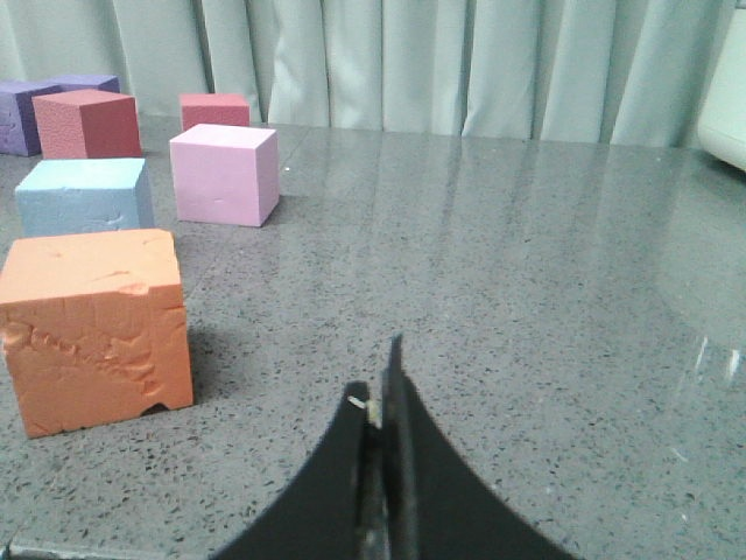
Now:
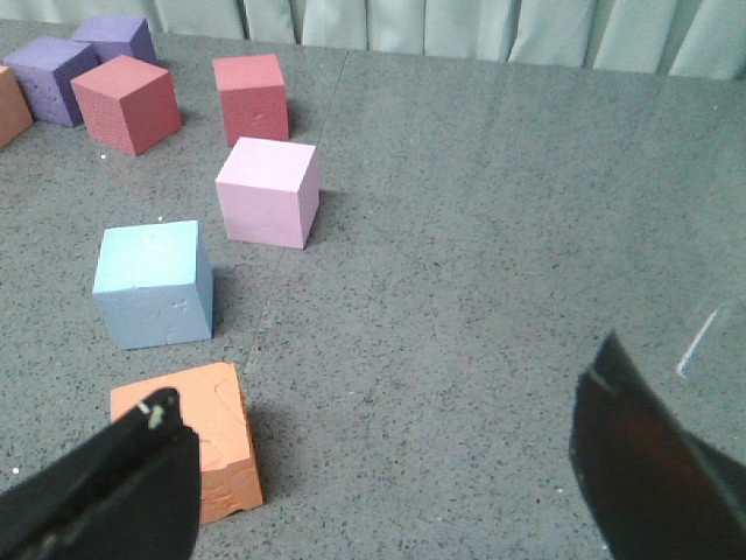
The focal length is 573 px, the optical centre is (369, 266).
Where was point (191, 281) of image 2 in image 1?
[130, 187]
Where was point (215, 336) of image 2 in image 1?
hidden
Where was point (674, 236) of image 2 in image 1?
[643, 224]
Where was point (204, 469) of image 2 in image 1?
[119, 290]
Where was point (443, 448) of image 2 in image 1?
[420, 359]
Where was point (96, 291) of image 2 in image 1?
[19, 189]
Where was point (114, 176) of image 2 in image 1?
hidden
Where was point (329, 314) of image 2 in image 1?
[286, 267]
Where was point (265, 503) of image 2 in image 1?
[195, 403]
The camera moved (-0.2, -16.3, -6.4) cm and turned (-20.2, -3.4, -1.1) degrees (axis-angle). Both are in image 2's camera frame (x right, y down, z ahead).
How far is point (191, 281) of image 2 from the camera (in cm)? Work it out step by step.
Match in image 1: (130, 187)
Lens distortion: small
Corrected for the turn = (130, 187) rotated by (20.2, 3.4, 1.1) degrees = (147, -39)
Shift in y = -39 - 281 = -320 px
Pixels from centre = -39 - 266 = -305 px
Depth = (focal length * move down - pixels from centre * move ahead) / shift = (573 * (-16.3) - (-305) * (-6.4)) / (-320) = (-9339.9 - 1952) / (-320) = -11291.9 / (-320) = 35.3 cm
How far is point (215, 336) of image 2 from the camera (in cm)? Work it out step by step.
Match in image 1: hidden, so can't triangulate
Depth ≈ 40.0 cm
